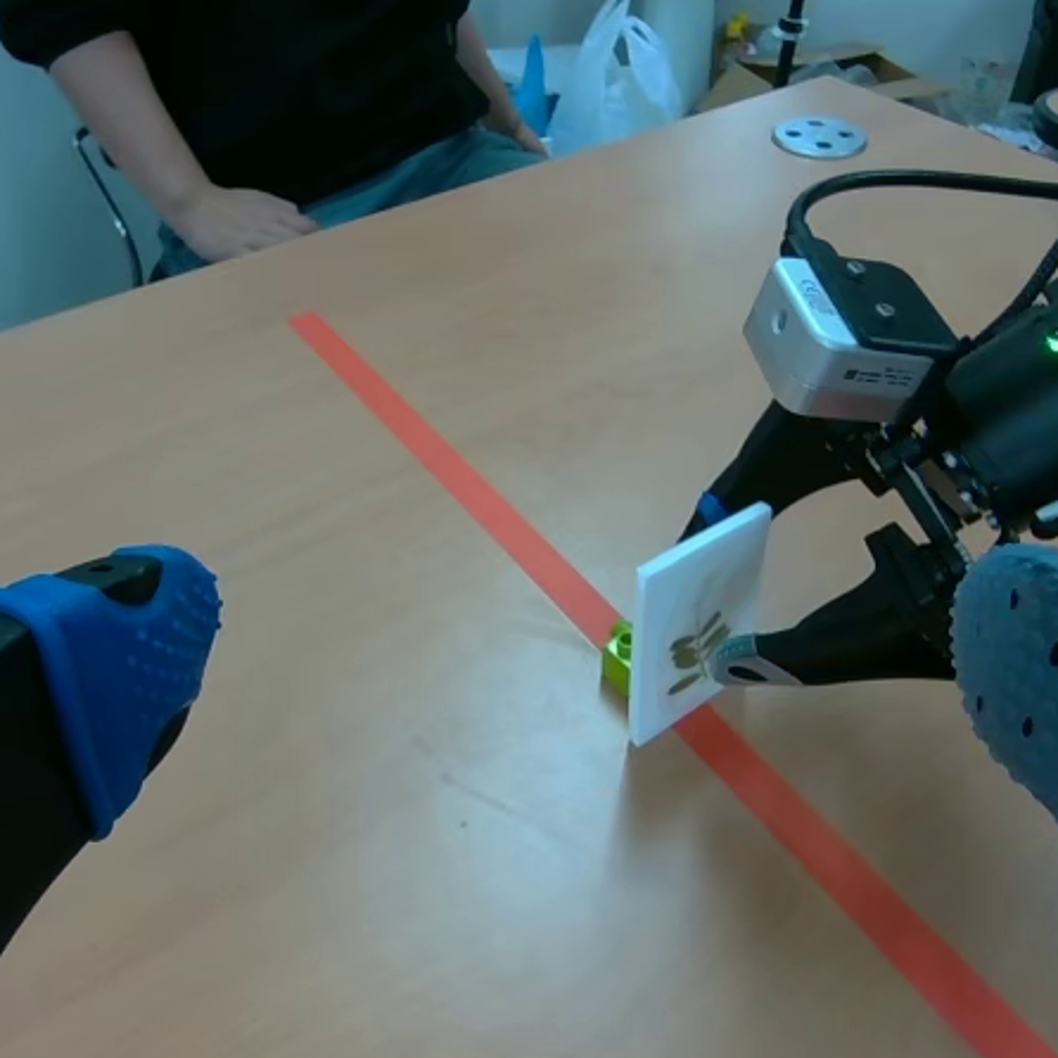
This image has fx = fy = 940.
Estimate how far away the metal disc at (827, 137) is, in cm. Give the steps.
Physical size ~ 7.8 cm
Endpoints: (774, 137), (867, 137)
Apparent size = 867 - 774 = 93 px
Depth = focal length * physical size / apparent size = 940 * 7.8 / 93 = 78.8 cm
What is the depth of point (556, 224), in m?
0.687
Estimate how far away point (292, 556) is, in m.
0.451
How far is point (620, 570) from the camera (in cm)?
44.0
